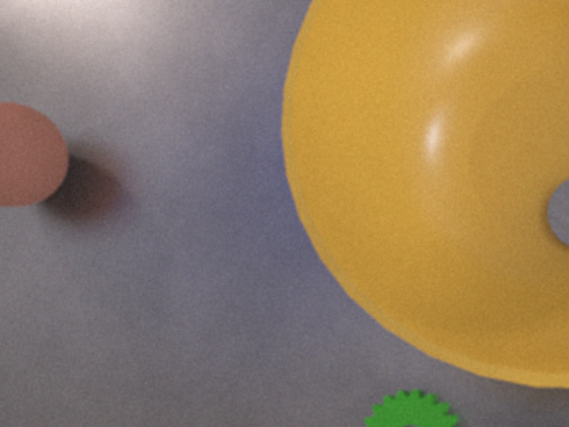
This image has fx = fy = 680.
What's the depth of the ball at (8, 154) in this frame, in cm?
25.8 cm.
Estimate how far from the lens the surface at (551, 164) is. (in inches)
8.2 in.
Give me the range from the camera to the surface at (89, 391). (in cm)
26.2 cm.
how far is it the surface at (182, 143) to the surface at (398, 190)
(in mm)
96 mm.
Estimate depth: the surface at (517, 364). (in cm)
16.1 cm.
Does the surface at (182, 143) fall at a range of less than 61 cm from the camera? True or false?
True.
